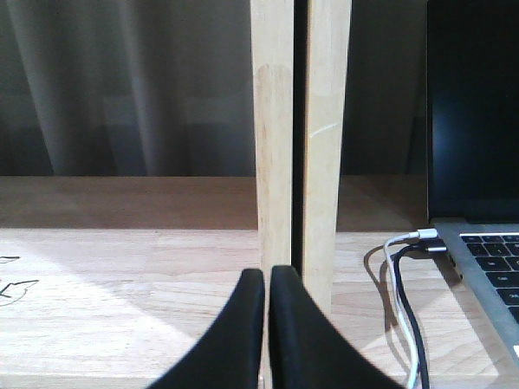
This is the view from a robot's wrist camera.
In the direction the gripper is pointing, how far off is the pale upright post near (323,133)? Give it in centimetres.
That'd be 10 cm.
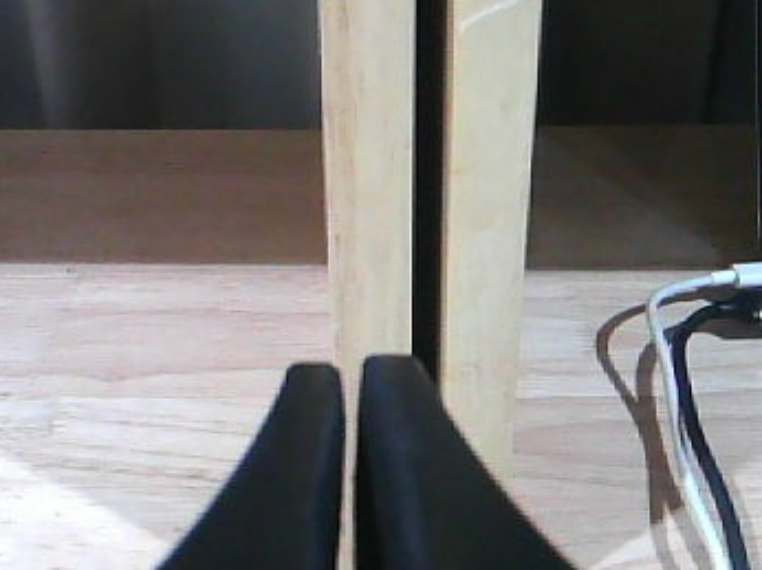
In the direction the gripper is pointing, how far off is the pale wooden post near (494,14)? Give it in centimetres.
That'd be 10 cm.
